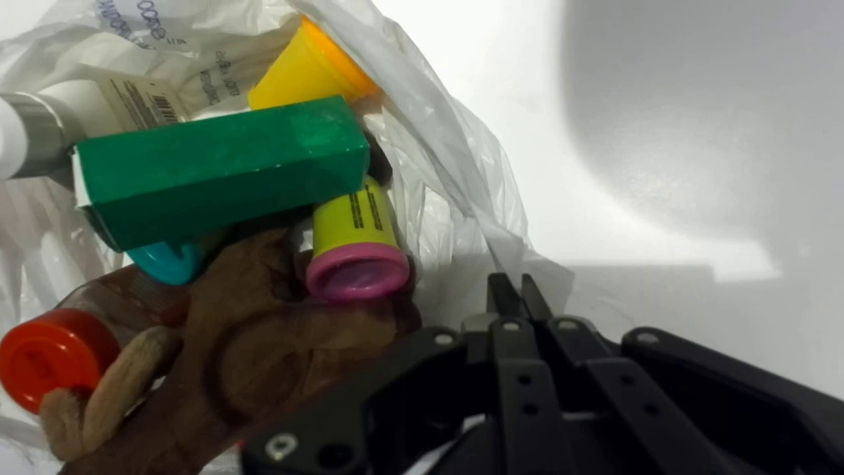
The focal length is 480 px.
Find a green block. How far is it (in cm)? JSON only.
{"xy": [223, 169], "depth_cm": 19.4}
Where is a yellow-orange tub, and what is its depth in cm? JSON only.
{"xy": [310, 70], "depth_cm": 22.4}
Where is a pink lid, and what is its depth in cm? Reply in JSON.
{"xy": [355, 251], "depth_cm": 22.3}
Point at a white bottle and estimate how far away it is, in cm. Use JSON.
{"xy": [72, 112], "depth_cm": 18.9}
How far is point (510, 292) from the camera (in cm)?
15.2
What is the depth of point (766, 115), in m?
0.26
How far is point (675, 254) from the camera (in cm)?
28.3
